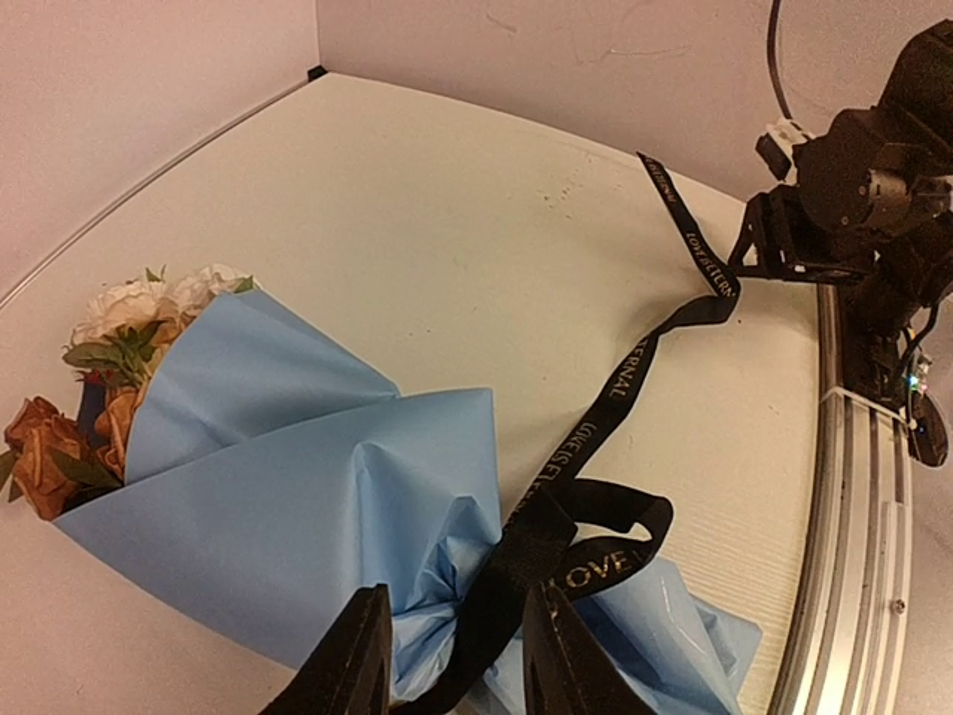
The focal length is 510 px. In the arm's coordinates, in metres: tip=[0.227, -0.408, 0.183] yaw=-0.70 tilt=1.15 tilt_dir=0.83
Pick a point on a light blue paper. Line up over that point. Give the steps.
Light blue paper: at (292, 484)
Going straight down, the gripper lands at: (442, 657)
Gap right in the image ≈ -0.056 m
Gap up in the image ≈ 0.051 m
Image right, in the arm's axes = (cos(yaw), sin(yaw)) = (cos(-0.70), sin(-0.70)) = (0.765, -0.644)
Image up, in the arm's axes = (-sin(yaw), cos(yaw)) = (0.644, 0.765)
Move = gap right · image right + gap up · image up = -0.056 · (0.765, -0.644) + 0.051 · (0.644, 0.765) = (-0.010, 0.075) m
New position = tip + move = (0.227, -0.408) + (-0.010, 0.075) = (0.217, -0.333) m
Distance to move = √((-0.010)² + 0.075²) = 0.076 m
Lined up to begin with (within 0.02 m)? 0.076 ≥ 0.02, so no
